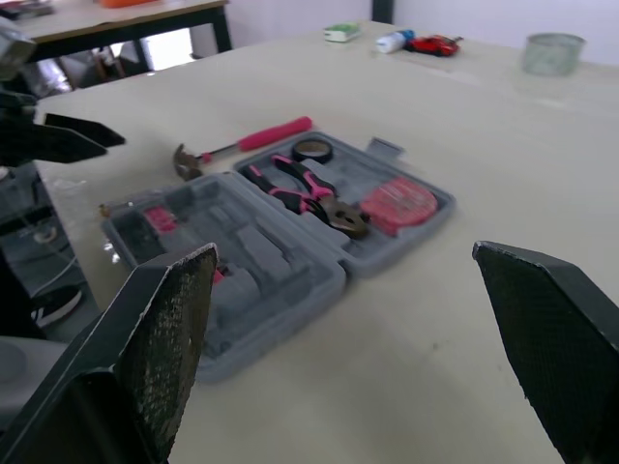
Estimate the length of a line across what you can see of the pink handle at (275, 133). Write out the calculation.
Actual size ≈ 9.8 cm
Edges: (239, 146), (311, 121)
Size in pixels = √((311 − 239)² + (146 − 121)²) = 76 px
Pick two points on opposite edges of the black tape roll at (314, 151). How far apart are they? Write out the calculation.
Actual size ≈ 4.2 cm
Edges: (292, 151), (332, 151)
Size in pixels = 332 − 292 = 40 px
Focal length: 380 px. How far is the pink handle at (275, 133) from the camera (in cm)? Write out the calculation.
Distance = focal length × actual size / size in pixels = 380 × 9.8 / 76 = 49.0 cm
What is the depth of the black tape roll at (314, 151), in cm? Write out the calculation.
Distance = focal length × actual size / size in pixels = 380 × 4.2 / 40 = 39.9 cm
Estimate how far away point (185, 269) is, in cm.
8.1
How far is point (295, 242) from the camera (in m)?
0.29
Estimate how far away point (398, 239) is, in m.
0.29
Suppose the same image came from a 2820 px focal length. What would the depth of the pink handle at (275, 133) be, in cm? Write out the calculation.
Distance = focal length × actual size / size in pixels = 2820 × 9.8 / 76 = 363.6 cm
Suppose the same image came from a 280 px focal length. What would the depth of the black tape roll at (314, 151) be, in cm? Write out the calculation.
Distance = focal length × actual size / size in pixels = 280 × 4.2 / 40 = 29.4 cm
